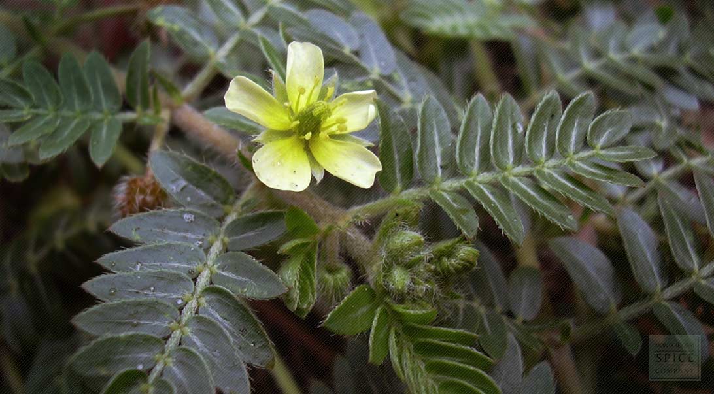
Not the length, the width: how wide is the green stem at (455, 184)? approximately 0.1 cm
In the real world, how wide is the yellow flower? approximately 1.4 cm
